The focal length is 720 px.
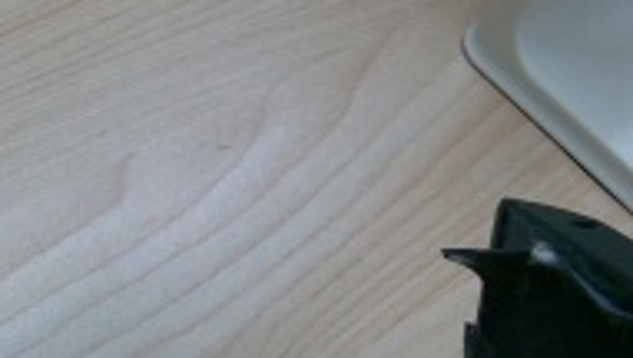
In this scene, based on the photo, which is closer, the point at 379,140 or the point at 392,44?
the point at 379,140

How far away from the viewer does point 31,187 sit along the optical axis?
0.198 m

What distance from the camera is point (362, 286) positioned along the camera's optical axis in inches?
8.10

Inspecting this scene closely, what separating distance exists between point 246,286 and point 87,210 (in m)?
0.050

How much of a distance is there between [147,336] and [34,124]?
0.077 metres

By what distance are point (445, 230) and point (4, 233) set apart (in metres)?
0.128

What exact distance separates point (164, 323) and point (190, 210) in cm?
3.7

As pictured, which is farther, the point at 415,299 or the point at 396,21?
the point at 396,21

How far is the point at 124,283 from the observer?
0.188 m

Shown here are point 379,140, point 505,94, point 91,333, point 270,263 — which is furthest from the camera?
point 505,94

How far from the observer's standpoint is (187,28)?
247 millimetres

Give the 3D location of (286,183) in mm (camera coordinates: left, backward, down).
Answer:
(9, -220, 2)

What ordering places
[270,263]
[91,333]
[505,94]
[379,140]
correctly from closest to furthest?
[91,333] < [270,263] < [379,140] < [505,94]

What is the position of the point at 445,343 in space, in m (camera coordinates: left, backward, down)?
(-0.034, -0.202, 0.045)

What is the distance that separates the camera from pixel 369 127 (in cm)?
24.0

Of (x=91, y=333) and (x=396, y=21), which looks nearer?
(x=91, y=333)

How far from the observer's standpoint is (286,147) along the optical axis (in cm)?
22.8

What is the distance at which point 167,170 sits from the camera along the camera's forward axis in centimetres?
21.2

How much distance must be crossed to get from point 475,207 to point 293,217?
0.057m

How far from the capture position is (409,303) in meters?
0.207

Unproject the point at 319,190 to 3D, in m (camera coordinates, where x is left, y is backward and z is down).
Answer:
(0.000, -0.221, 0.004)

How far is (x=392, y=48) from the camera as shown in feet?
0.865
